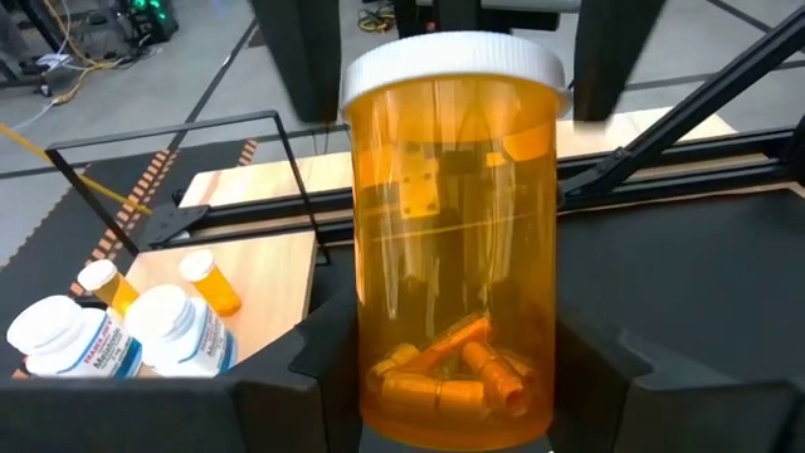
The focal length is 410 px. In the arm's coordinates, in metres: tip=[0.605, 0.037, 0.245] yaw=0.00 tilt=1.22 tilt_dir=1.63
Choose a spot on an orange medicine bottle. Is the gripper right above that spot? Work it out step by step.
Orange medicine bottle: pixel (454, 252)
Where the gripper would land: (443, 301)
Error right in the picture ≈ 0.004 m
Error up in the picture ≈ -0.023 m, ignoring height (the point only appears above the landing spot because of the viewpoint)
Picture right, in the arm's axes = (cos(yaw), sin(yaw)) = (cos(0.00), sin(0.00)) = (1.000, 0.000)
Picture up, in the arm's axes = (-sin(yaw), cos(yaw)) = (0.000, 1.000)
Move = error right × picture right + error up × picture up = 0.004 × (1.000, 0.000) + (-0.023) × (0.000, 1.000) = (0.004, -0.023) m
Goal = tip + move = (0.605, 0.037) + (0.004, -0.023) = (0.609, 0.014) m
Length of the move = √(0.004² + (-0.023)²) = 0.023 m
Lined up (within 0.02 m)? 0.023 ≥ 0.02, so no
